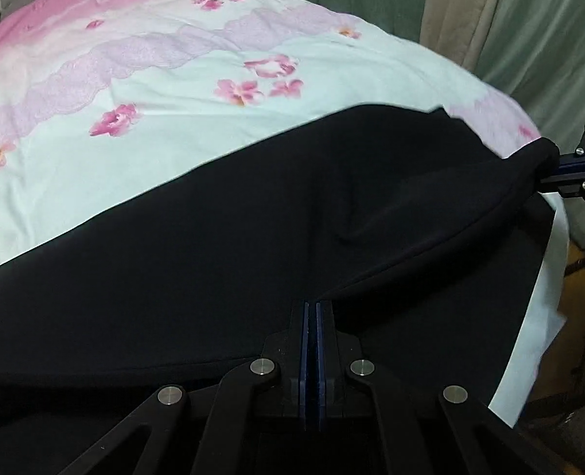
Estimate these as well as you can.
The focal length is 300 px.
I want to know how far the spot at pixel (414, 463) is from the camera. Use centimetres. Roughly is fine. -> 4
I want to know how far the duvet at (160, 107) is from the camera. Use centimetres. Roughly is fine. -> 27
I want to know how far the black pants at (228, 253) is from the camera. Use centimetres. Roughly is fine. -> 17
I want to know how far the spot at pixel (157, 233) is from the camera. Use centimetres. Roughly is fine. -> 18
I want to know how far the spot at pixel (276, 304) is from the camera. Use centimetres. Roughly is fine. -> 15
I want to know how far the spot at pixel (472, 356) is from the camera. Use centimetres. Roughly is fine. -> 15
